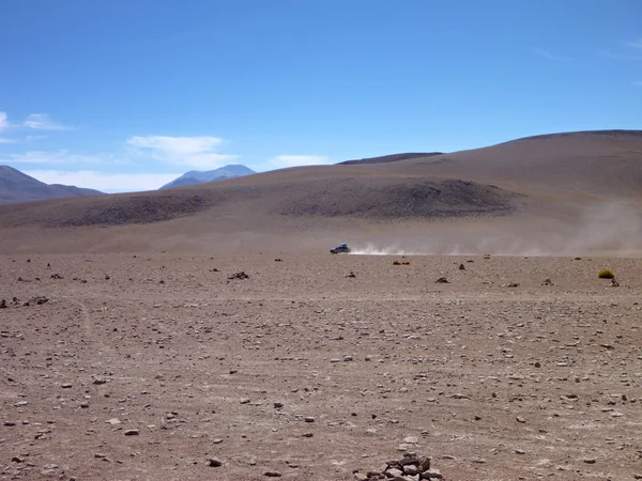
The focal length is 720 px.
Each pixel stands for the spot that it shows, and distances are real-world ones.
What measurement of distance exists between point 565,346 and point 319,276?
14845 mm

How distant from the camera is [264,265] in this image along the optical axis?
31828mm

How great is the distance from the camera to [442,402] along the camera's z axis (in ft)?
27.1

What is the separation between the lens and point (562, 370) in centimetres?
980

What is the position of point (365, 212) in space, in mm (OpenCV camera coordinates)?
(4194, -2678, 67688)

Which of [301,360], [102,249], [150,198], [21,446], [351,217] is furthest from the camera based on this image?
[150,198]

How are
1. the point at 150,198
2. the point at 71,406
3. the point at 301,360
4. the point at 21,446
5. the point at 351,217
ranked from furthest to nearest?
the point at 150,198 > the point at 351,217 > the point at 301,360 > the point at 71,406 > the point at 21,446

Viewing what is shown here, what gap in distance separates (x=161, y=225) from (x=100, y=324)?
175 ft

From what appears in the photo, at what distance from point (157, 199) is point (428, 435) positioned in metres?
73.0

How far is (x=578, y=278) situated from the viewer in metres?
23.5

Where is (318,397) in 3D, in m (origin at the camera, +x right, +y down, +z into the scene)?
(-0.03, 1.88, 8.60)

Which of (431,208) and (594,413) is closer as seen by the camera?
(594,413)

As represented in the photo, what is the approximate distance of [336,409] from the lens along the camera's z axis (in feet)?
26.4

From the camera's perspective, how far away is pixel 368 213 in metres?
67.2

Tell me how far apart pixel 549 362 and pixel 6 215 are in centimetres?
7712

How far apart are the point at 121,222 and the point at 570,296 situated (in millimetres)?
57355

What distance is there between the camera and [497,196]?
239 ft

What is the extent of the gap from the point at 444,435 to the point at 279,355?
441 centimetres

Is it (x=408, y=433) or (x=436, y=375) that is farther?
(x=436, y=375)

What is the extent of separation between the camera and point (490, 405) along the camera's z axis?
26.6 ft

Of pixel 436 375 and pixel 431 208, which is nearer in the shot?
pixel 436 375

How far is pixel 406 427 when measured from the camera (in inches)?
291

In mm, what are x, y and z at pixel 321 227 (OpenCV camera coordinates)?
(47, -1168, 62594)
